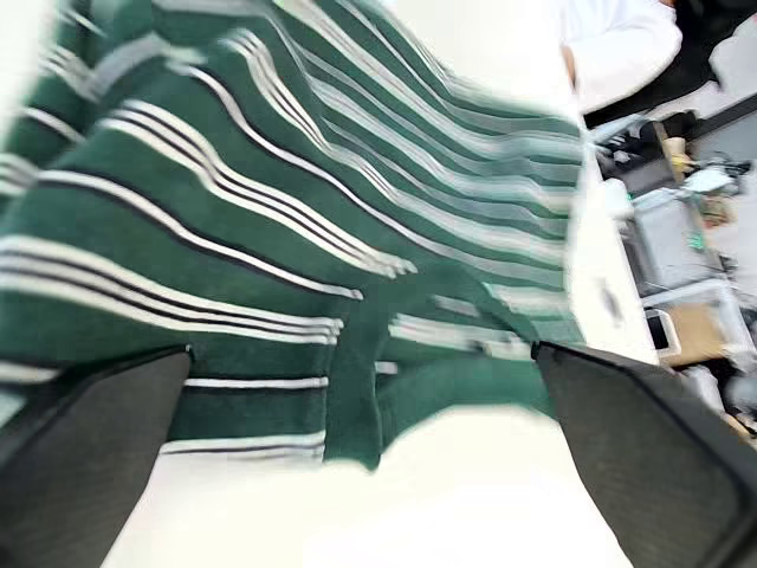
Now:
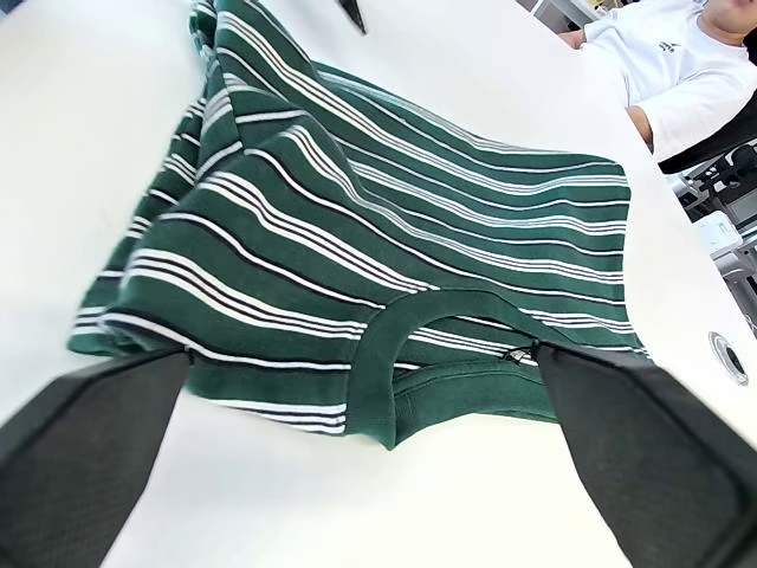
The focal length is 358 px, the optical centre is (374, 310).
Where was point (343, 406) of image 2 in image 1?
moved
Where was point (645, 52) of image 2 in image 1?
out of view
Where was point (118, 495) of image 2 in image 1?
on the gripper
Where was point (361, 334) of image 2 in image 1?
moved
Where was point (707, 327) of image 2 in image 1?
[593, 269]
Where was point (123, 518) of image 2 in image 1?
on the gripper
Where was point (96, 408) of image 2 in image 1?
on the gripper
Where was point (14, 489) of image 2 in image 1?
on the gripper
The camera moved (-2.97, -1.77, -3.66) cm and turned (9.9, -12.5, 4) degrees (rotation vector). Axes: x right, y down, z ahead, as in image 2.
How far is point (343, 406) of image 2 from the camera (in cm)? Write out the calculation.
Match in image 1: it moved, so can't triangulate
Depth ≈ 13.6 cm
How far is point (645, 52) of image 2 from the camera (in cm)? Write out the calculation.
Match in image 1: out of view, so can't triangulate
Depth ≈ 88.2 cm
